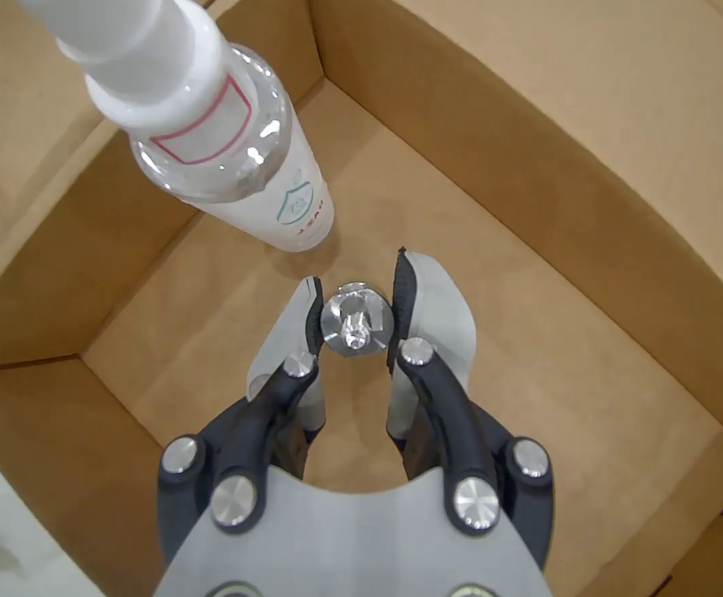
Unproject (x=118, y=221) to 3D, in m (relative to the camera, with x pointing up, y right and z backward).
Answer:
(0.033, -0.104, -0.134)

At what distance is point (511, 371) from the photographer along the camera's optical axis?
0.519 feet

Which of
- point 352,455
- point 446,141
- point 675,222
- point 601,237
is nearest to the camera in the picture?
point 675,222

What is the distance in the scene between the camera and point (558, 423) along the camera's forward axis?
15.7cm

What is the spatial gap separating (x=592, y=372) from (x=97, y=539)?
217 millimetres

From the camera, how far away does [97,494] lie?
126 mm

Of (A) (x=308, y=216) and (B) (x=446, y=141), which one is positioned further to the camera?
(B) (x=446, y=141)

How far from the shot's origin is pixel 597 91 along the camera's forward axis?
99 mm

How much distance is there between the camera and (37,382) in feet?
0.47

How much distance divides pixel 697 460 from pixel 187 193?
0.25 meters

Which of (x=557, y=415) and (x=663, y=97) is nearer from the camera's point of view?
(x=663, y=97)

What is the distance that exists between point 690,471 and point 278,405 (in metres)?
0.21

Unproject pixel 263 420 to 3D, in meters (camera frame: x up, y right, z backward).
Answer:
(-0.028, -0.023, -0.075)

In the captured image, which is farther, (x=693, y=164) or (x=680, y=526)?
(x=680, y=526)

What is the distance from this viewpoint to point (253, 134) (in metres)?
0.07

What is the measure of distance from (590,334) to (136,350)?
0.23 m

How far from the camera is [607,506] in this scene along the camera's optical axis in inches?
6.09

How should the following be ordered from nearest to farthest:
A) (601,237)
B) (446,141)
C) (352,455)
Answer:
(601,237) → (446,141) → (352,455)

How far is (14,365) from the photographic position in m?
0.14

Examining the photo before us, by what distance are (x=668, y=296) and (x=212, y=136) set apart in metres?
0.16

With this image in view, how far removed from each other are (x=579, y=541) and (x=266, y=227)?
20.8cm

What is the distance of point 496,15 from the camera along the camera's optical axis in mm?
101

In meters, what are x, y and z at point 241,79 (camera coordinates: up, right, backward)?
(0.043, -0.024, -0.061)
